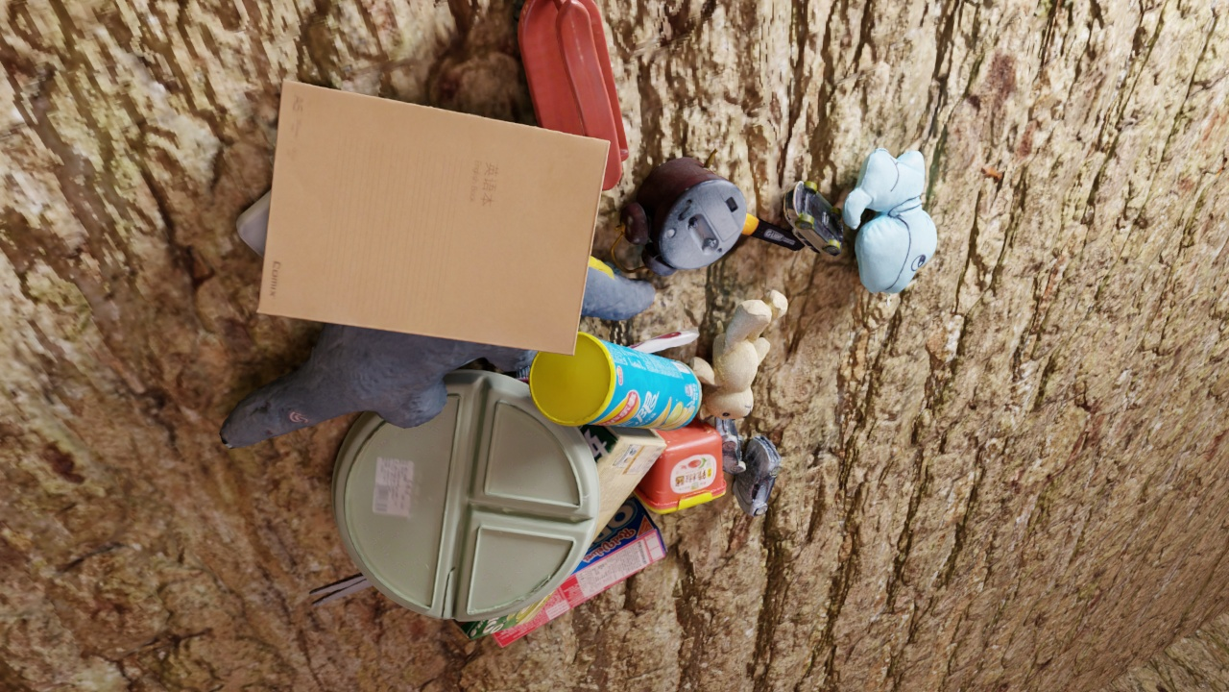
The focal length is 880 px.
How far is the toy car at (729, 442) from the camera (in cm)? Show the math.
Endpoints: (725, 418), (736, 474)
Actual size ≈ 6.2 cm
Apparent size = √((736 − 725)² + (474 − 418)²) = 57 px
Distance from the camera = focal length × actual size / apparent size = 880 × 6.2 / 57 = 95.7 cm
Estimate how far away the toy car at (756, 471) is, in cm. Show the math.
Endpoints: (768, 438), (744, 512)
Actual size ≈ 8.9 cm
Apparent size = √((768 − 744)² + (512 − 438)²) = 78 px
Distance from the camera = focal length × actual size / apparent size = 880 × 8.9 / 78 = 100.4 cm
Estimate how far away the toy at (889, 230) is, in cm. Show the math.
Endpoints: (876, 148), (900, 291)
Actual size ≈ 14.0 cm
Apparent size = √((900 − 876)² + (291 − 148)²) = 145 px
Distance from the camera = focal length × actual size / apparent size = 880 × 14.0 / 145 = 85.0 cm
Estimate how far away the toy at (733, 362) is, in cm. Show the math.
Endpoints: (769, 290), (723, 419)
Actual size ≈ 13.3 cm
Apparent size = √((769 − 723)² + (419 − 290)²) = 137 px
Distance from the camera = focal length × actual size / apparent size = 880 × 13.3 / 137 = 85.4 cm
